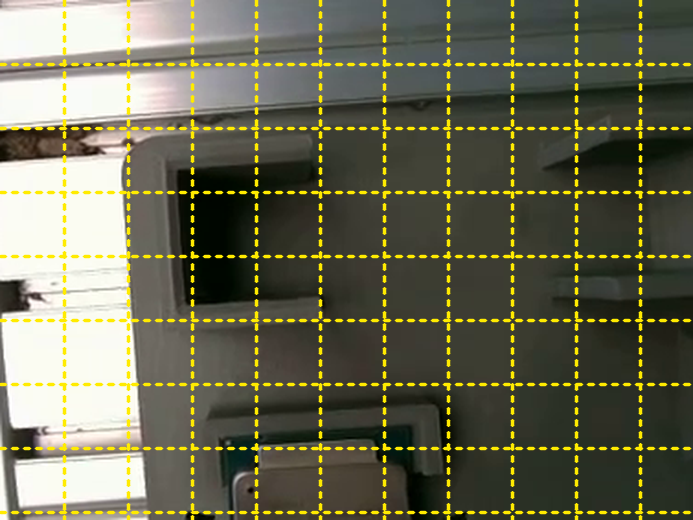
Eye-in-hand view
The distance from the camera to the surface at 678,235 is 18 cm.
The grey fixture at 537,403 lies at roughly 19 cm from the camera.
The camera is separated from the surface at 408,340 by 19 cm.
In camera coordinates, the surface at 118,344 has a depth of 19 cm.
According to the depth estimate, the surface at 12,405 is 19 cm from the camera.
